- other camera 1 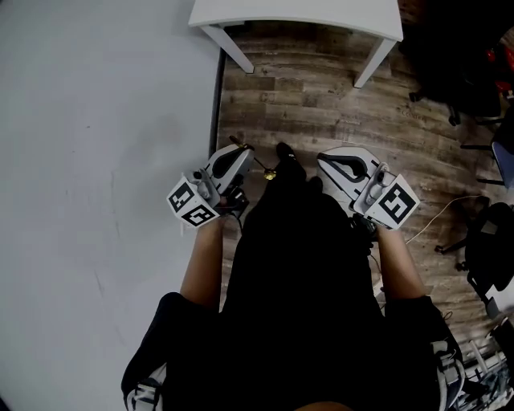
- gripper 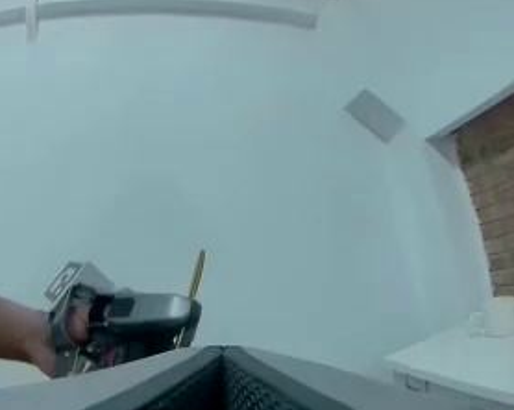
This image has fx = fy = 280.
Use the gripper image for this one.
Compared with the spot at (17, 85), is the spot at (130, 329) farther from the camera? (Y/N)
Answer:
N
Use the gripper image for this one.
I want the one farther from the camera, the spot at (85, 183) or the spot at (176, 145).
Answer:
The spot at (176, 145)
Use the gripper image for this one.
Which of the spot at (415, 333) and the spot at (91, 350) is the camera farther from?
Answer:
The spot at (415, 333)
